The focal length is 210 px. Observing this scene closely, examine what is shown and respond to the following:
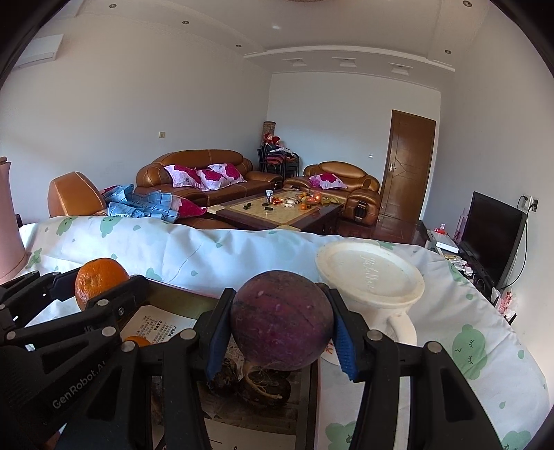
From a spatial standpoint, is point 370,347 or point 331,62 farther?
point 331,62

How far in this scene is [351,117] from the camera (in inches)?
135.92

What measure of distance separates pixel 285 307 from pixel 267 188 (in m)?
3.17

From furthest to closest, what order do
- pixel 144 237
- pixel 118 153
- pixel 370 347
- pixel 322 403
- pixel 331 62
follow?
1. pixel 331 62
2. pixel 118 153
3. pixel 144 237
4. pixel 322 403
5. pixel 370 347

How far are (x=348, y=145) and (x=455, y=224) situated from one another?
2498 mm

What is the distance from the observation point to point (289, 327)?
0.08 meters

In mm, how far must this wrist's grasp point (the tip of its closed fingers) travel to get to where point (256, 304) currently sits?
47

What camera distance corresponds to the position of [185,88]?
90.06 inches

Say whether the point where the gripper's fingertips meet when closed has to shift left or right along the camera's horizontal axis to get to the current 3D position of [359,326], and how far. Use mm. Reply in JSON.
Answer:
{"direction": "right", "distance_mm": 32}

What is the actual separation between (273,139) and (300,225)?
314.8 cm

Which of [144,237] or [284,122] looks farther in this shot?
[284,122]

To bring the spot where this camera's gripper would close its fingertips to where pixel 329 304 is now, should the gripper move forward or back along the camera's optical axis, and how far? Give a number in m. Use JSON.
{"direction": "back", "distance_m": 0.034}

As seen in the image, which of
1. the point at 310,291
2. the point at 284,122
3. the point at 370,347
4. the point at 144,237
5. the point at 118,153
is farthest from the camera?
the point at 284,122

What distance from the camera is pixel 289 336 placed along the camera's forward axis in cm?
7.8

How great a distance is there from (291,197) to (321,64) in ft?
10.23

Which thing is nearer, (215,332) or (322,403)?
(215,332)

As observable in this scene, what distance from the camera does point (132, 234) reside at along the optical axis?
25.8cm

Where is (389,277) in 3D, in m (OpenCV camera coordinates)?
(0.093, 0.033, 0.162)

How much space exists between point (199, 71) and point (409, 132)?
379.5 cm

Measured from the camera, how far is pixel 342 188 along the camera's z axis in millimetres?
3243

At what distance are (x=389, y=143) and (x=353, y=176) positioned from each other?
1.07m

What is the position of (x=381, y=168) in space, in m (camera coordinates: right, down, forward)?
(1.941, -1.328, 3.548)

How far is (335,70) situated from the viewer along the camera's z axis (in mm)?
3166

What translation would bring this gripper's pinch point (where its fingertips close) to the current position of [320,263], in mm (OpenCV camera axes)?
(31, -17, 34)

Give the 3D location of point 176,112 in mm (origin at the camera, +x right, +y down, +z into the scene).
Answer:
(-1441, -1769, 2355)

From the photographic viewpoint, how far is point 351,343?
0.230ft

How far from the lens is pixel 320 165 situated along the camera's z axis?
12.019ft
